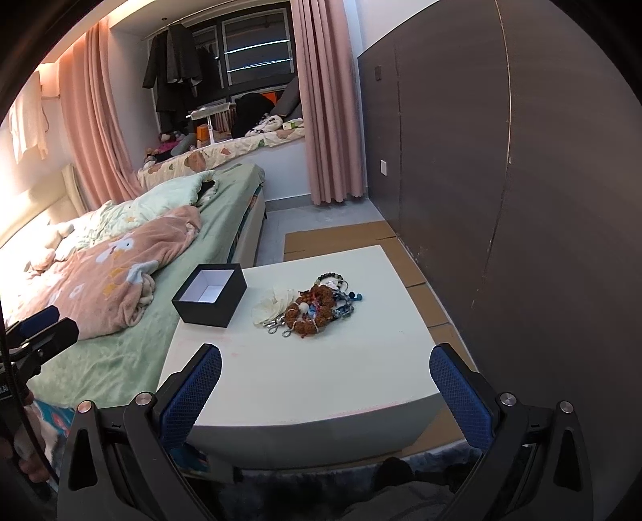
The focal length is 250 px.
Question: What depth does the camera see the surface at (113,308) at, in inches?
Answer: 15.7 inches

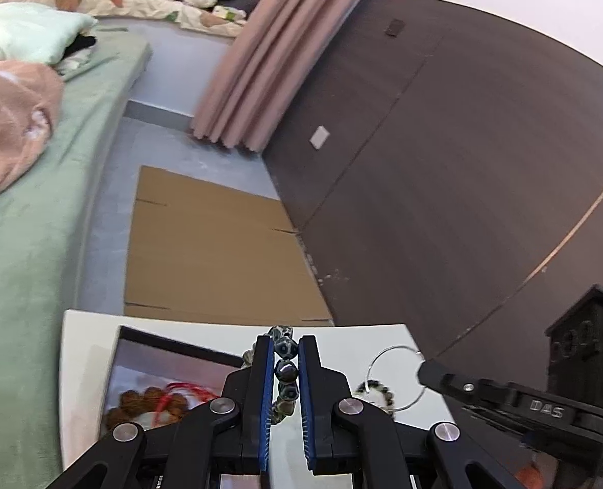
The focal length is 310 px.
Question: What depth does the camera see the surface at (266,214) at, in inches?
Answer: 53.4 inches

